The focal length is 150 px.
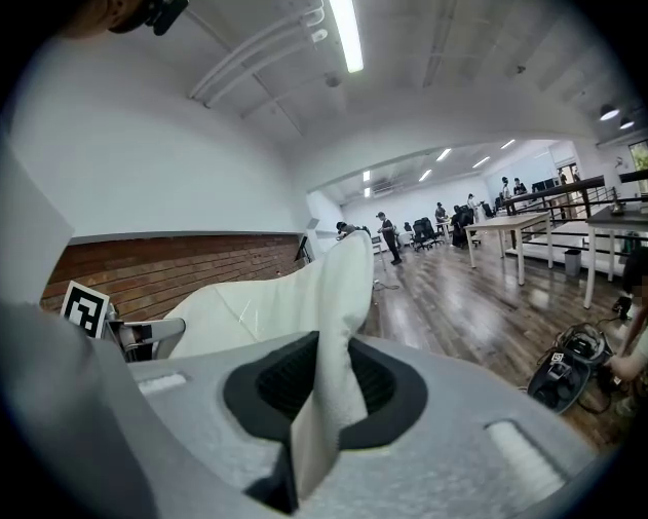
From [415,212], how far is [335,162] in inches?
152.49

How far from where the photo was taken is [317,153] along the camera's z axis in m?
2.344

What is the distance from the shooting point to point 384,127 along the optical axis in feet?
6.483

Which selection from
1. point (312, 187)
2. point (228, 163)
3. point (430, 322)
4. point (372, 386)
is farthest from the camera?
point (312, 187)

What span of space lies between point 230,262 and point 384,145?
8.786ft

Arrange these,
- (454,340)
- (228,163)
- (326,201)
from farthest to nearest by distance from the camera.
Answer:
(326,201)
(228,163)
(454,340)

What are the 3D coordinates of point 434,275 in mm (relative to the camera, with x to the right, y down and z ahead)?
(2126, 324, 2605)

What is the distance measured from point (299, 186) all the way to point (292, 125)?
102.0cm

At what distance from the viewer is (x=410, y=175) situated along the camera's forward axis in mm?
4344

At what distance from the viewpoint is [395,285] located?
9.514 feet

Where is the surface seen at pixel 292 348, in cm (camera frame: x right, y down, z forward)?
(-1.8, 5.2, 8.2)

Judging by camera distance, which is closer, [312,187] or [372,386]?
[372,386]

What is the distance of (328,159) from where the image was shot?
2.318 metres

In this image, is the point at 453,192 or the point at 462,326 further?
the point at 453,192

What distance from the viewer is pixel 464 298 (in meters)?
1.546

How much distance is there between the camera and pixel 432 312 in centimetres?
159.4

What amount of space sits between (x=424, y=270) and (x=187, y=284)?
150.49 inches

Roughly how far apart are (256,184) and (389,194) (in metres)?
4.737

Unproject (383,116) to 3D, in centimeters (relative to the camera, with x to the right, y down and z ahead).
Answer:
(98.9, -237.7, 193.2)

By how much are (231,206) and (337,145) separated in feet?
6.747

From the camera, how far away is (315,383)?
3.67 inches

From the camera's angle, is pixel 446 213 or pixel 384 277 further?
pixel 446 213

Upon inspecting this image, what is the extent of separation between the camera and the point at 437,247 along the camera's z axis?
4.677 meters
